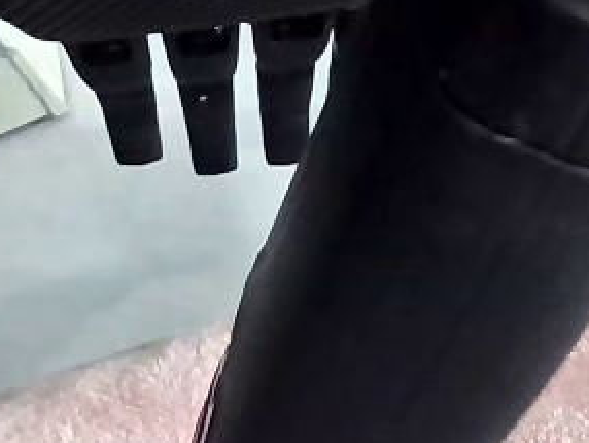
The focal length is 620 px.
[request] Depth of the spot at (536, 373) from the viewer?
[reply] approximately 64 millimetres
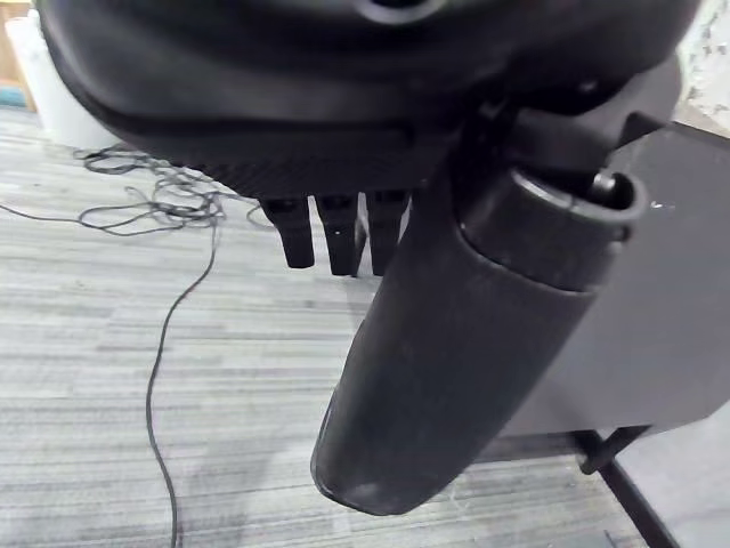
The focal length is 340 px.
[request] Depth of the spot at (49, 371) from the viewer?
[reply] approximately 671 millimetres
